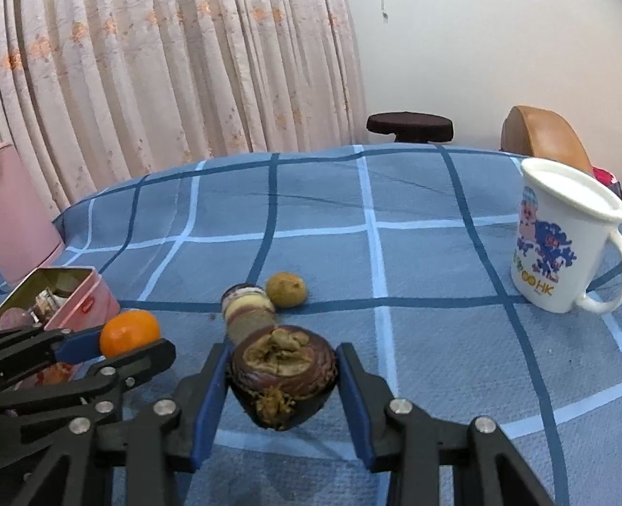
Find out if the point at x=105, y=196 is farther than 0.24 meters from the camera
Yes
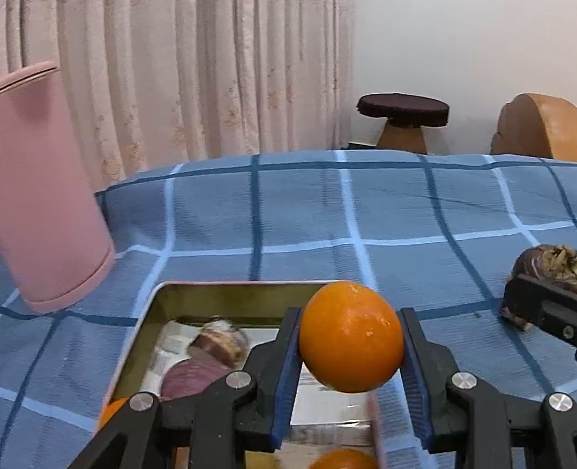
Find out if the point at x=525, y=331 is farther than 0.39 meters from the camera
No
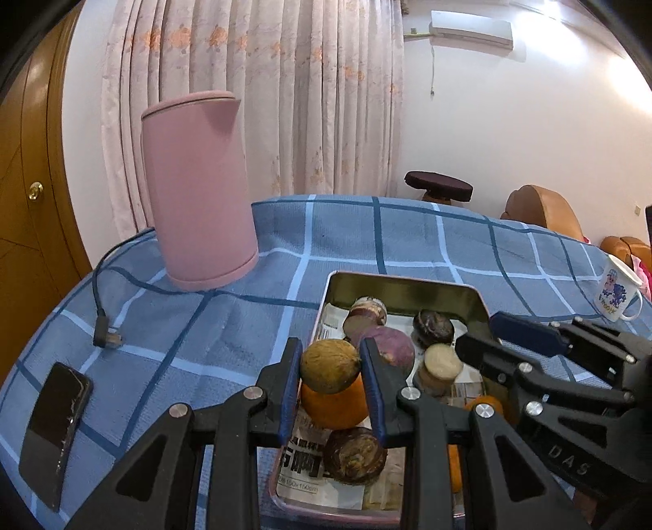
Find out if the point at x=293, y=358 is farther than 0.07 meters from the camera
Yes
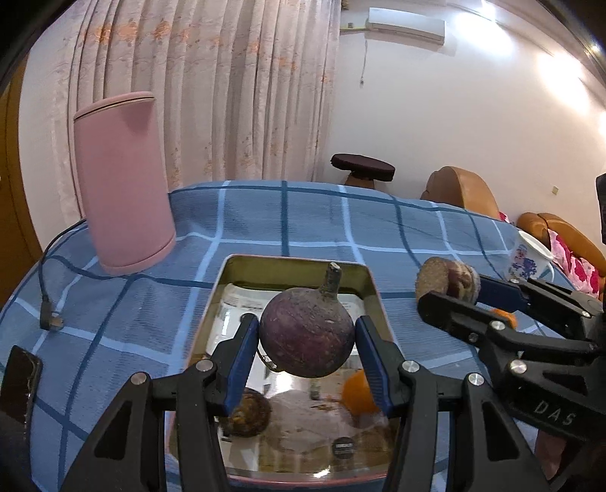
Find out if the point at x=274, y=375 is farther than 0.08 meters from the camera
Yes
